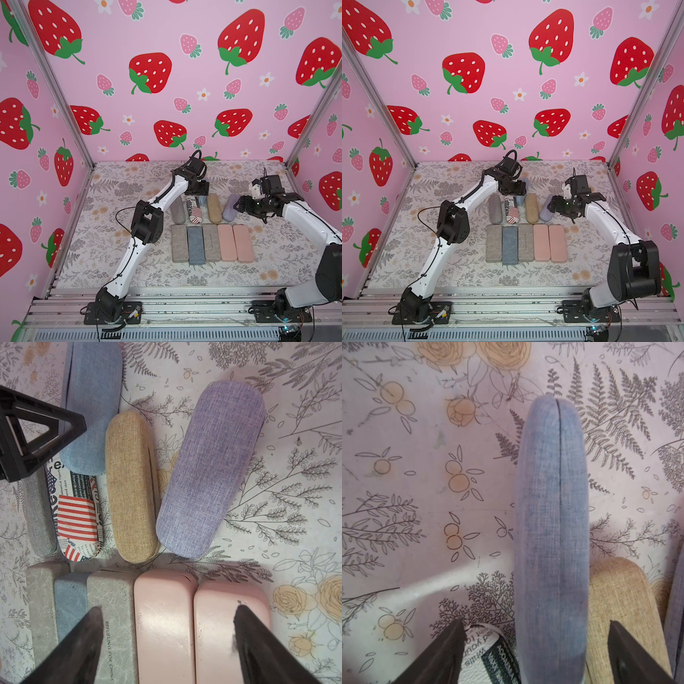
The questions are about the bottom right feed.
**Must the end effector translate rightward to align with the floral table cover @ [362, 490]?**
no

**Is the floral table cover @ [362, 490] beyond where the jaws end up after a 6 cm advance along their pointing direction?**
no

